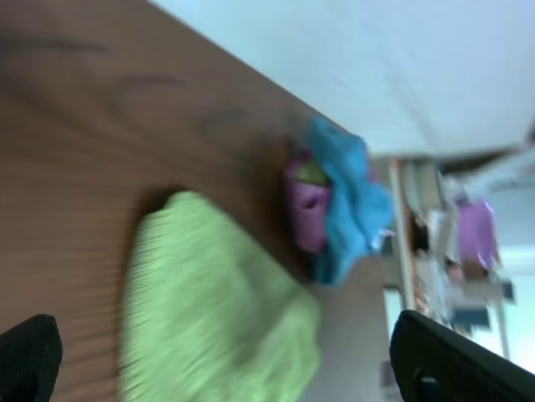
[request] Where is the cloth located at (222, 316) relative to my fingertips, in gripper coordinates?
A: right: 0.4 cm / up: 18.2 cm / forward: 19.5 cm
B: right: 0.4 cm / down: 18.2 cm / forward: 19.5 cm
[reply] B
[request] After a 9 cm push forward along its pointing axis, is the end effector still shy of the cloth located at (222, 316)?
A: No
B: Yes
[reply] B
